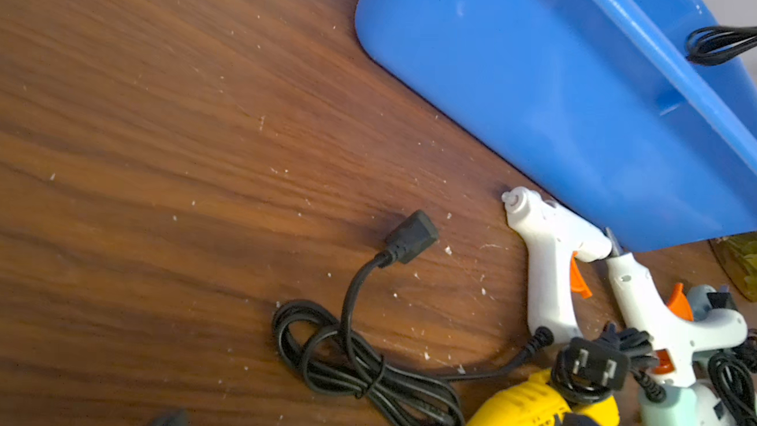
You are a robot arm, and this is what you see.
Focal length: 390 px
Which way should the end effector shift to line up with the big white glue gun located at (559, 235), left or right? right
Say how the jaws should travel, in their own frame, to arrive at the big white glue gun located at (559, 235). right by 13.6 cm, down by 5.7 cm, forward by 17.0 cm
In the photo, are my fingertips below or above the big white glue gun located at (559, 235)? below
